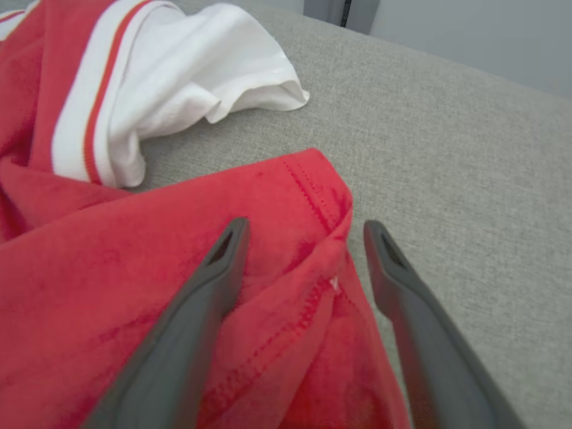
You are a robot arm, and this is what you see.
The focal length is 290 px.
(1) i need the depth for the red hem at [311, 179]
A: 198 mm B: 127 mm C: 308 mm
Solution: B
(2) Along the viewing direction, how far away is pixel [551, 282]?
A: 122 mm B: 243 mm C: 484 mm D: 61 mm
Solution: A
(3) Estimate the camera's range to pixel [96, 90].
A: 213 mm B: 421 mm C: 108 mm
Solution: C
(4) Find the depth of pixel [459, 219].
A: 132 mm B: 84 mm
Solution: A
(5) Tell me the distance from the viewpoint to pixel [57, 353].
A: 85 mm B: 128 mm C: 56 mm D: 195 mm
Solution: A
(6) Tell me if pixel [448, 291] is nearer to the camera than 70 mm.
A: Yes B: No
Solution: B
